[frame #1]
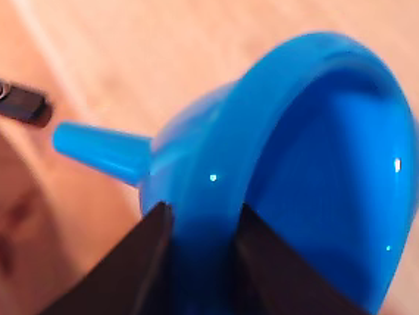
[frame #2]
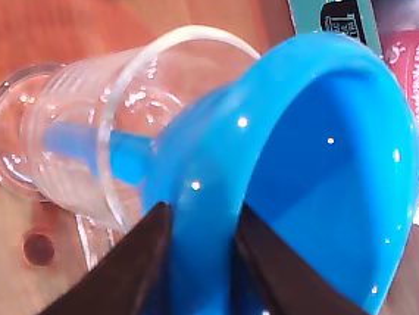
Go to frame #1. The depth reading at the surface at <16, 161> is 39.8 centimeters.
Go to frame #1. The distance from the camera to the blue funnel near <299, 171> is 17.6 centimeters.
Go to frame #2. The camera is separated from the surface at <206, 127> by 12.0 centimeters.
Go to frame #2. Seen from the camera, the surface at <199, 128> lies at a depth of 12.3 centimeters.
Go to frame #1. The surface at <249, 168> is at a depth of 11.9 centimeters.
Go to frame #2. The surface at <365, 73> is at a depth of 14.8 centimeters.
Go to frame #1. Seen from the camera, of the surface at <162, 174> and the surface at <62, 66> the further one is the surface at <62, 66>.
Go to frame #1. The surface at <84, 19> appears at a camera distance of 26.8 centimeters.
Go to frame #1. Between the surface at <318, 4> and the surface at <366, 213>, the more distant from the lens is the surface at <318, 4>.
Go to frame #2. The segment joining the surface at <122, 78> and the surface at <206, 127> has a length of 5.3 centimeters.
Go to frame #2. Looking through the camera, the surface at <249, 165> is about 11.6 centimeters away.
